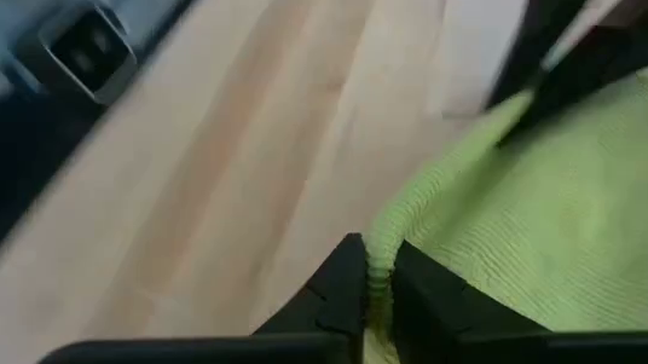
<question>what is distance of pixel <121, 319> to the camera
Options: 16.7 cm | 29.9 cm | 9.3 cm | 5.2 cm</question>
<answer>16.7 cm</answer>
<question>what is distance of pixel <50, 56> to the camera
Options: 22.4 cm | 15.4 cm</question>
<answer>22.4 cm</answer>
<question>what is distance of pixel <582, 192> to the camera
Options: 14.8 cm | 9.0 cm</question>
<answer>14.8 cm</answer>
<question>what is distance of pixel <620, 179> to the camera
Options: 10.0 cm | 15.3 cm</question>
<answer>15.3 cm</answer>
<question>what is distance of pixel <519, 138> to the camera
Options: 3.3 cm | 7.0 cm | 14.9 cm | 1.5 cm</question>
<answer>14.9 cm</answer>
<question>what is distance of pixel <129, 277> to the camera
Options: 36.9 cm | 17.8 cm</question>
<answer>17.8 cm</answer>
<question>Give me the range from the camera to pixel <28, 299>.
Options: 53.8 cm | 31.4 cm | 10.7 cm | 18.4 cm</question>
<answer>18.4 cm</answer>
